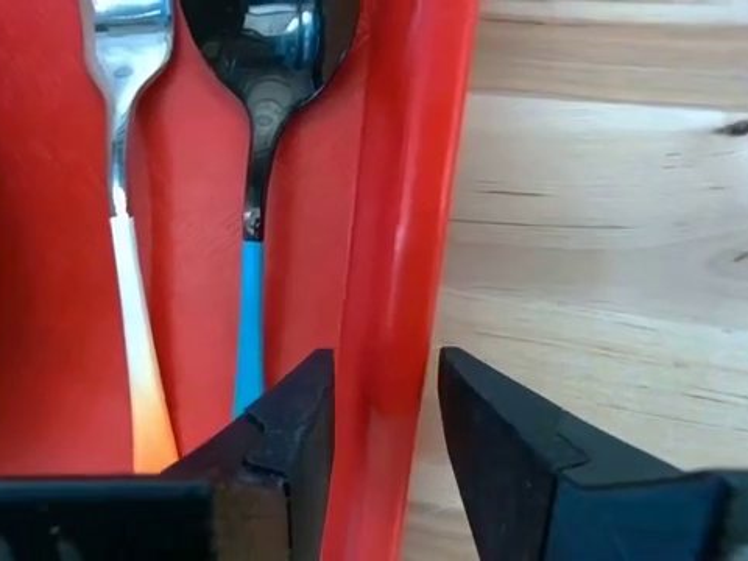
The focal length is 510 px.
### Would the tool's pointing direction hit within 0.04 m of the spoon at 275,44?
No.

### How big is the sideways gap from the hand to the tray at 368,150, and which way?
Left: 0.005 m.

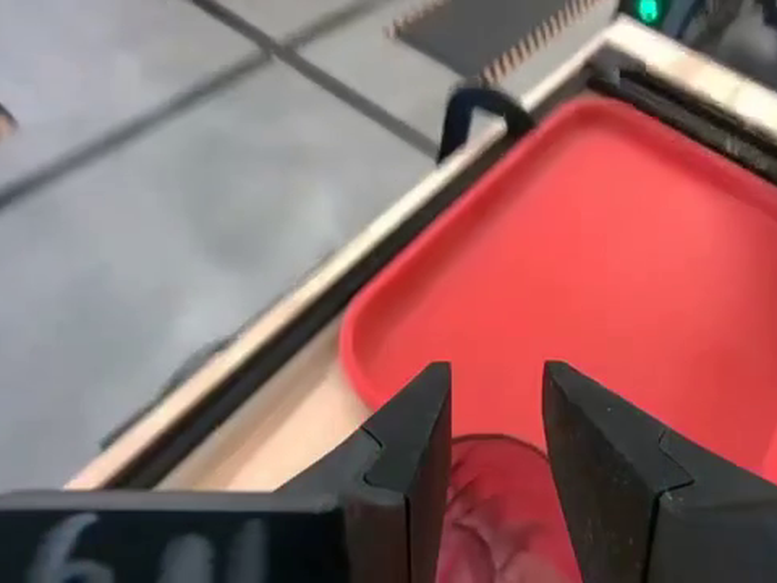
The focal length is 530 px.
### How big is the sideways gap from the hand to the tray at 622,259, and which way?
Right: 0.151 m.

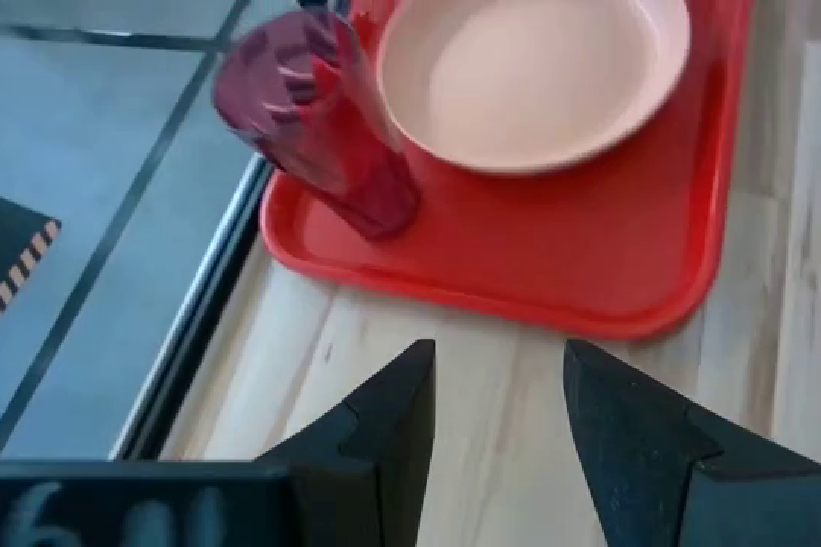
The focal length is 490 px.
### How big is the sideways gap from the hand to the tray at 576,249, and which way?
Right: 0.074 m.

